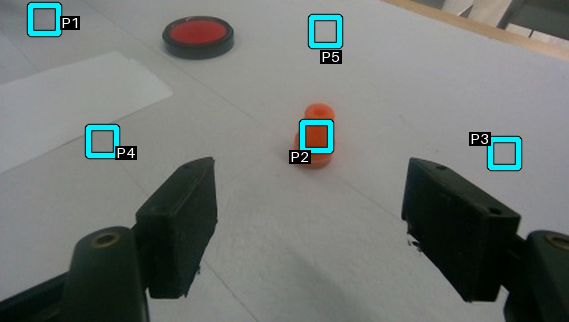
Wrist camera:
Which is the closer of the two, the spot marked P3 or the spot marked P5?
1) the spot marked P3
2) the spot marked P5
1
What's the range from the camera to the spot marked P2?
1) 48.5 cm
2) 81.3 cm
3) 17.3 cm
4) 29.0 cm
3
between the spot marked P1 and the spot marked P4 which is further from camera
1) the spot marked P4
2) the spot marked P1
2
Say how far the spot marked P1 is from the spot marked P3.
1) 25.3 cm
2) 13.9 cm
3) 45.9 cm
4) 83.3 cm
3
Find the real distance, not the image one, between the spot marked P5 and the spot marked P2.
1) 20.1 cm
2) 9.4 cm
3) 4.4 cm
1
